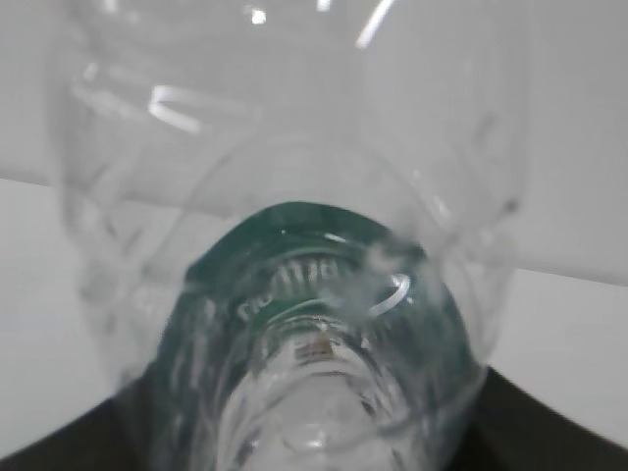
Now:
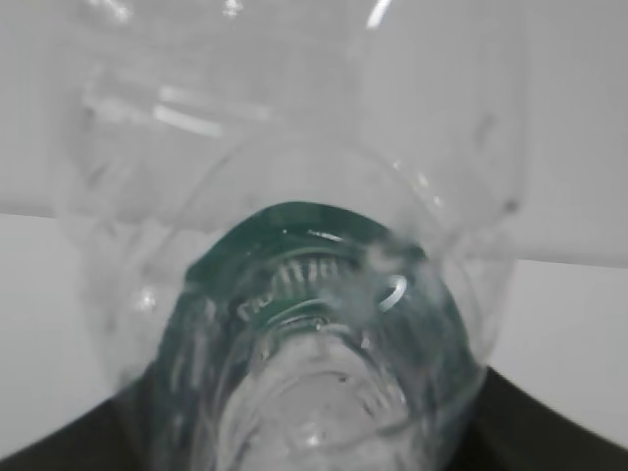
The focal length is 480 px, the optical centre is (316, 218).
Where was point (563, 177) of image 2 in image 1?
[610, 211]
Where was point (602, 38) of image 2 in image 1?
out of view
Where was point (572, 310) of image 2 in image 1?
[606, 330]
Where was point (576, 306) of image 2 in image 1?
[610, 327]
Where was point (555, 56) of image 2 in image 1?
[609, 107]
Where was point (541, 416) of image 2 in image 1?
on the gripper
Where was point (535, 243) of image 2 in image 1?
[580, 268]
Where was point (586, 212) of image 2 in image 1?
out of view
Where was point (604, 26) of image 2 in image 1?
out of view
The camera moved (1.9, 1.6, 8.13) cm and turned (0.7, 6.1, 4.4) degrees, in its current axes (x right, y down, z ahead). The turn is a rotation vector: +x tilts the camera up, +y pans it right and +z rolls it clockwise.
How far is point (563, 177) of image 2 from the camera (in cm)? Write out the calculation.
Match in image 1: (610, 211)
Lens distortion: small
With the camera's turn undone = (610, 211) rotated by (-0.7, -6.1, -4.4) degrees = (543, 198)
Disparity in y = 198 − 177 = 21 px
Pixels from centre = 198 − 218 = -20 px
Depth = (focal length × move down − pixels from centre × move ahead) / disparity = (480 × 1.6 − (-20) × 8.13) / 21 = (768 − (-162.6)) / 21 = 930.6 / 21 = 44.3 cm
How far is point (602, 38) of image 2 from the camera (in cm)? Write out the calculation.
Match in image 1: out of view, so can't triangulate
Depth ≈ 37.7 cm
